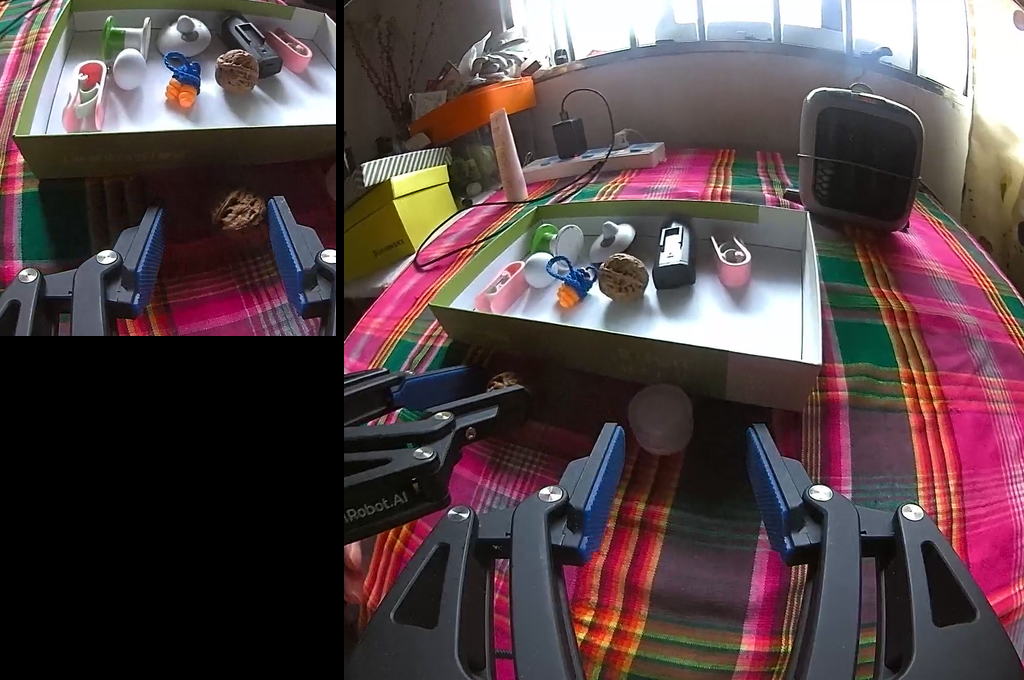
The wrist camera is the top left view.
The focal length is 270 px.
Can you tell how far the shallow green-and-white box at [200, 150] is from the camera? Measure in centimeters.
12.8 centimeters

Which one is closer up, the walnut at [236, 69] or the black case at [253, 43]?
the walnut

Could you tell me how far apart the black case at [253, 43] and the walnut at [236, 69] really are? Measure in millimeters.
46 millimeters

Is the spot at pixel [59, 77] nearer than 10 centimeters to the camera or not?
no

